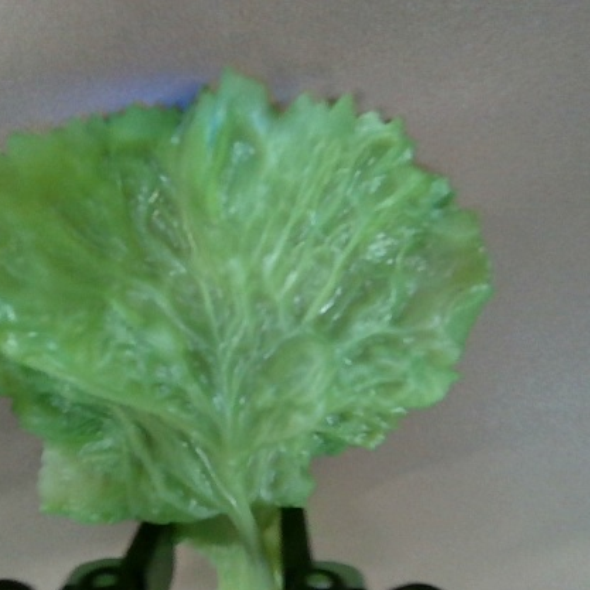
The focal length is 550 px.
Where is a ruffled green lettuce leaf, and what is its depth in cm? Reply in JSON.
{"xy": [220, 309], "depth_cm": 10.9}
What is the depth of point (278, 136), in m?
0.102
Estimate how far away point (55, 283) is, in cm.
10.1
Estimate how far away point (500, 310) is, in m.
0.142
